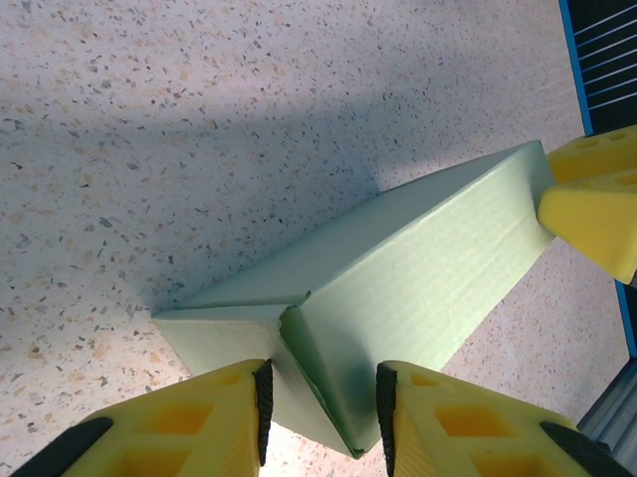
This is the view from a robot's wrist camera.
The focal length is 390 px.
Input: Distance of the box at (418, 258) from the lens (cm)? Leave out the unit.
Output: 11.0
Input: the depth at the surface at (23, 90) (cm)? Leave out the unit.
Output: 14.2
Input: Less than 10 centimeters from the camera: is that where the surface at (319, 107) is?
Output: Nope.
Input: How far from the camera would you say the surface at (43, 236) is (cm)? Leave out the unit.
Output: 14.0
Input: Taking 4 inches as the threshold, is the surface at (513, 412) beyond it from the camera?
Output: Nope.
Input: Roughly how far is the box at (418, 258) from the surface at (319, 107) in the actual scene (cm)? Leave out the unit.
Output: 14.8
